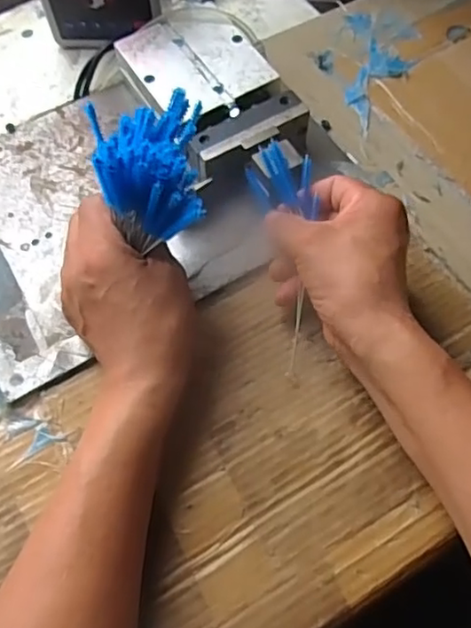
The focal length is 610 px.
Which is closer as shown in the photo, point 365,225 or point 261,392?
point 365,225

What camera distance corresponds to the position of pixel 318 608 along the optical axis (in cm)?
36.0

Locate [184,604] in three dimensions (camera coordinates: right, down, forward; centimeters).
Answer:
(-3.0, 16.8, 36.0)

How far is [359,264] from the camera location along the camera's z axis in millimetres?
362

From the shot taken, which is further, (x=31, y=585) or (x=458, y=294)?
(x=458, y=294)

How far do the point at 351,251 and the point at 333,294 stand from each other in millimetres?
29

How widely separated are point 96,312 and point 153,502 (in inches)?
4.69

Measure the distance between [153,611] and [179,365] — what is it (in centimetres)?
14.2

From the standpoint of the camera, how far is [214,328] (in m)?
0.429

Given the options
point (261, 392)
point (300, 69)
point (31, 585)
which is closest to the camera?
point (31, 585)

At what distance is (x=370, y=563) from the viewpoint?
370 mm

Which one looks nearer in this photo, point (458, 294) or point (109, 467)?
point (109, 467)

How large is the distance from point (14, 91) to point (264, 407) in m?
0.375

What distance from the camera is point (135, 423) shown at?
0.349 metres

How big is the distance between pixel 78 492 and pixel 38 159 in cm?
29.0

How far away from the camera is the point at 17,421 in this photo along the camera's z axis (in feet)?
1.332

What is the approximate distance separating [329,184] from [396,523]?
22.1cm

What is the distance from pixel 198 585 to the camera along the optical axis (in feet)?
1.198

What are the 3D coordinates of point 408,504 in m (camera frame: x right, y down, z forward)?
(0.106, 0.116, 0.384)

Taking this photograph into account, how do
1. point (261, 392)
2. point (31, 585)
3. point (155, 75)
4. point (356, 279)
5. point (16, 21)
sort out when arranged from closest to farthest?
point (31, 585) → point (356, 279) → point (261, 392) → point (155, 75) → point (16, 21)

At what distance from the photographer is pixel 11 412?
0.408m

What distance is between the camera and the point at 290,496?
38.6 cm

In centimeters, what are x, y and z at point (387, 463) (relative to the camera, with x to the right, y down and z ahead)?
(9.5, 9.4, 39.3)
